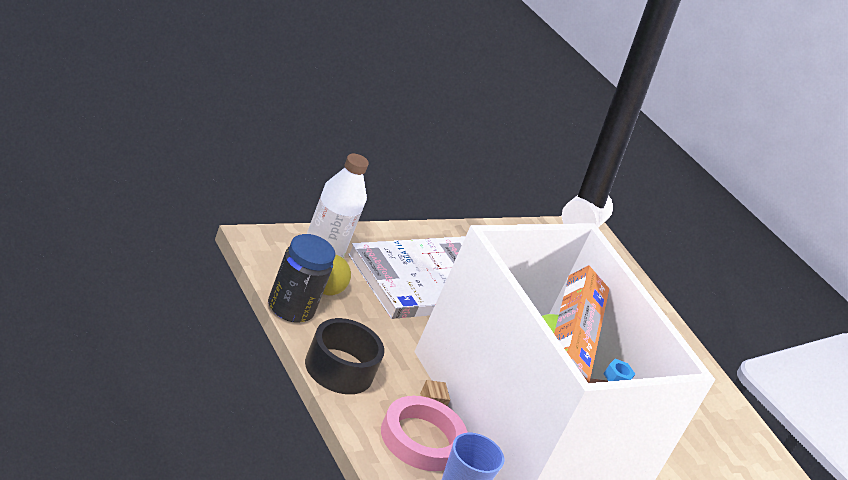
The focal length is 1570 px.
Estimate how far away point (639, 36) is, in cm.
211.9
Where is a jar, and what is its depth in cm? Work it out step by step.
Pixel: (302, 278)
Edge pixels: (286, 320), (317, 236)
Size in the image = √((317 - 286)² + (320 - 236)²) = 90 px
True size ≈ 11.9 cm
Distance from the camera = focal length · true size / size in the image = 1570 · 11.9 / 90 = 207.6 cm
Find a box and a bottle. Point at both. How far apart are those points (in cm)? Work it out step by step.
Box: pixel (582, 317), depth ≈ 196.5 cm
Bottle: pixel (341, 205), depth ≈ 211.2 cm
Gap across the image ≈ 34.1 cm
Depth gap = 211.2 - 196.5 = 14.7 cm
Total distance = √(gap across the image² + depth gap²) = √(34.1² + 14.7²) = 37.1 cm
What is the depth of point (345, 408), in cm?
197.9
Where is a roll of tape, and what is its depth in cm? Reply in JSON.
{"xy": [411, 447], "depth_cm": 192.6}
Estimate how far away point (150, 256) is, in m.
3.60
